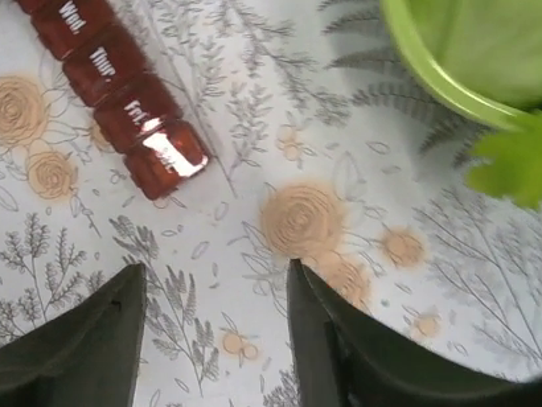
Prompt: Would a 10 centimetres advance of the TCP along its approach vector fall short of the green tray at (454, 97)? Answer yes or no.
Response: no

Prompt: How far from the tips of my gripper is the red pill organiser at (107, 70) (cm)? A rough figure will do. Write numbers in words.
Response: fifteen centimetres

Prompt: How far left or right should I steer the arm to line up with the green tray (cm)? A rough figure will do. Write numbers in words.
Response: right: nine centimetres

